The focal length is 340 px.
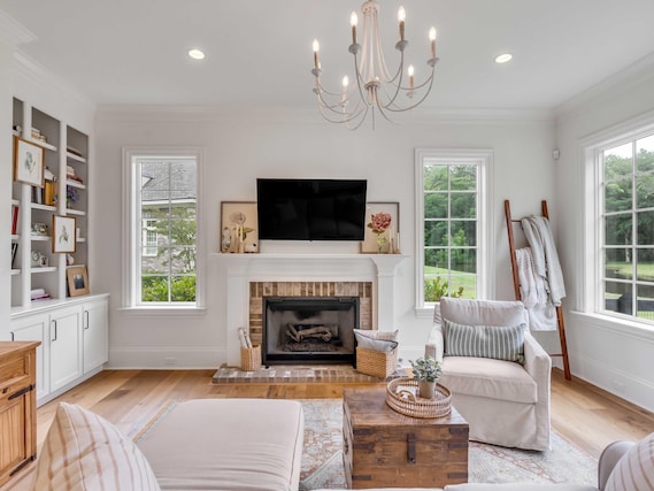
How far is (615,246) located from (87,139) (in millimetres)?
5265

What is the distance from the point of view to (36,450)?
196 centimetres

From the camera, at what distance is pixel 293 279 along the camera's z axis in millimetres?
3570

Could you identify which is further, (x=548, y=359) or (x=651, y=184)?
(x=651, y=184)

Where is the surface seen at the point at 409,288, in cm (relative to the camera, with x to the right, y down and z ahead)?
(89, 46, 377)

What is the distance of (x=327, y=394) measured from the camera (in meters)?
3.01

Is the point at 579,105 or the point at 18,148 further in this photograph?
the point at 579,105

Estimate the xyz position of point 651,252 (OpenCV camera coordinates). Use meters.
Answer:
(2.67, 0.06, 2.96)

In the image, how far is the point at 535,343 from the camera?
2.43 meters

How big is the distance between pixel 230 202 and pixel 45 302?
184 cm

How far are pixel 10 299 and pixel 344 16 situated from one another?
3.05 meters

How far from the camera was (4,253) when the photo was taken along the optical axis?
7.28 feet

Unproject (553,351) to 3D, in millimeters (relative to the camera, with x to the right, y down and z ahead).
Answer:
(2407, 1130, 3776)

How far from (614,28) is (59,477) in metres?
3.60

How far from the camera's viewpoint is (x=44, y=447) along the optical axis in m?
0.74

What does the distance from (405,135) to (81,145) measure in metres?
3.42

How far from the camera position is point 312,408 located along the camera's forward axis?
2712mm

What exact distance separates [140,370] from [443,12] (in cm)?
406

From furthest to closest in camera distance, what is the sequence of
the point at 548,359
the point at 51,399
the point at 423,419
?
the point at 51,399
the point at 548,359
the point at 423,419

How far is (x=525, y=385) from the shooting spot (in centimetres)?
217

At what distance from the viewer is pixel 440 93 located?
3348 mm

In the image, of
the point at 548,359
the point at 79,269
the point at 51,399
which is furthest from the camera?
the point at 79,269
